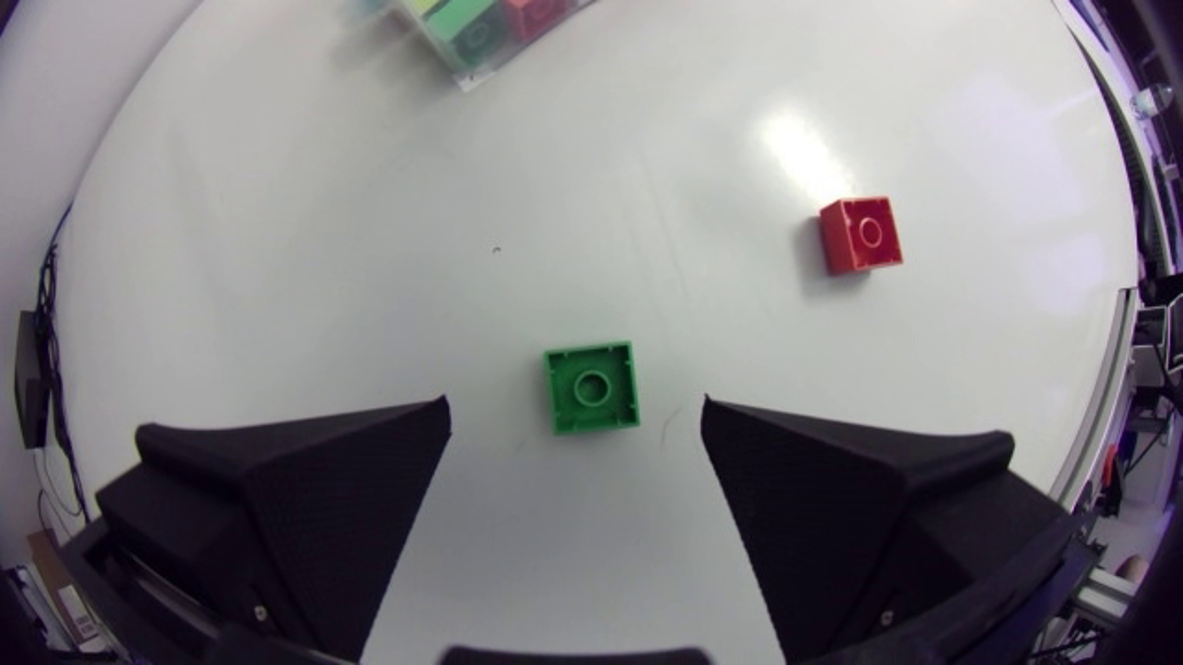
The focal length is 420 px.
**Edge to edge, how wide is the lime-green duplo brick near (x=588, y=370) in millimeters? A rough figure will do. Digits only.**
32

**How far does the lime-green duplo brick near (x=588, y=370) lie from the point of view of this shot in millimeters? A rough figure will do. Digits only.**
149

